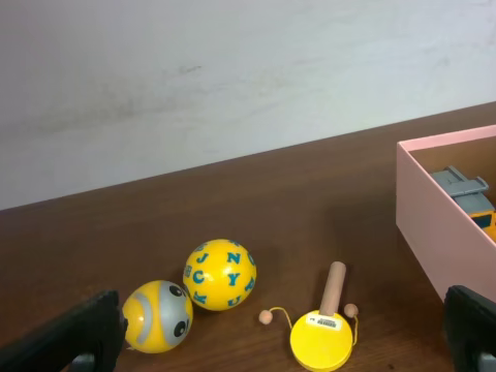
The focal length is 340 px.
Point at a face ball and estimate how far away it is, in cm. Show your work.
Location: (157, 309)
Opposite edges: (154, 281), (162, 351)
Apparent size = sqrt((162 - 154)^2 + (351 - 281)^2) = 70 px
True size ≈ 5.4 cm
Distance from the camera = focal length * true size / apparent size = 340 * 5.4 / 70 = 26.2 cm
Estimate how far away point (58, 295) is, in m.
0.372
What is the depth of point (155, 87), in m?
0.544
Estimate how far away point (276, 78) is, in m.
0.570
